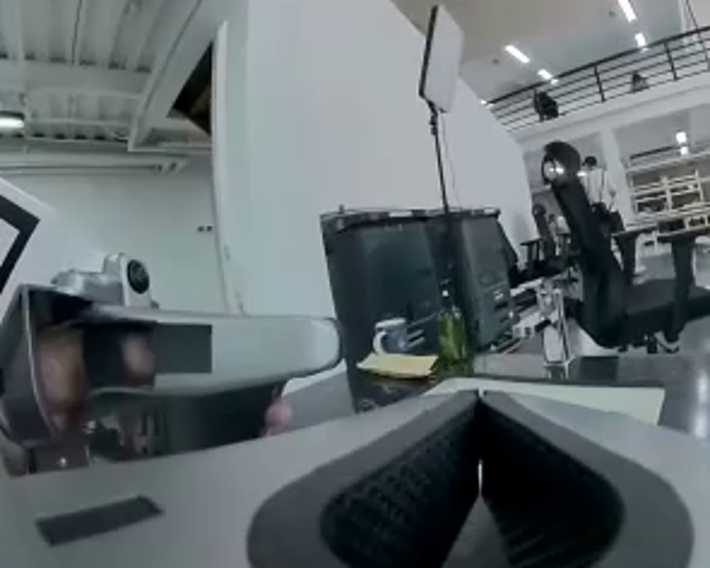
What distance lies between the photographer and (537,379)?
0.62m

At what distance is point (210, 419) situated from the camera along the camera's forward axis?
17.9cm

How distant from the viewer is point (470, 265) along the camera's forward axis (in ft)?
7.19

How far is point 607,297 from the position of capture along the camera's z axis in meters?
1.10

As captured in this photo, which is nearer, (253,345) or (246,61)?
(253,345)

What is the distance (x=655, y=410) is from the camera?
379mm

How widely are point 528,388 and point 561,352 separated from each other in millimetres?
97

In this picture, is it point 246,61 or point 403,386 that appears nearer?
point 403,386

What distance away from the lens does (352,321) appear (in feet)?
5.68

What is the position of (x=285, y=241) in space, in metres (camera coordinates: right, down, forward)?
(-0.240, -0.139, 1.281)

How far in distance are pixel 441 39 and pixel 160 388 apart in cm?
153.7

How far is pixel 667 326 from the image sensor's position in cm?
97.5

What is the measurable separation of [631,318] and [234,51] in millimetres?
1789

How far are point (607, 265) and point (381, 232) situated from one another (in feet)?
3.35

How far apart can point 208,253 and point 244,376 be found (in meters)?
5.12

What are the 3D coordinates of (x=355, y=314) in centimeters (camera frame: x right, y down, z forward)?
(-0.2, 13.8, 171.5)

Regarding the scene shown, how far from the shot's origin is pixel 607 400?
467mm

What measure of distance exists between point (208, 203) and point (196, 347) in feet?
17.08

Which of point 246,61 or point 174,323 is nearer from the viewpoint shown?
point 174,323

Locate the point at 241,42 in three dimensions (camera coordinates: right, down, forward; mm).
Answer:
(-468, -852, 1204)

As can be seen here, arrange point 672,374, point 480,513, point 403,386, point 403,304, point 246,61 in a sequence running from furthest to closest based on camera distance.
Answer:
point 403,304, point 246,61, point 403,386, point 672,374, point 480,513

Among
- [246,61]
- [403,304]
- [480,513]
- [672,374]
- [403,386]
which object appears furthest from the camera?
[403,304]

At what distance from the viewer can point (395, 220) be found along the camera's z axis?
1.72 meters
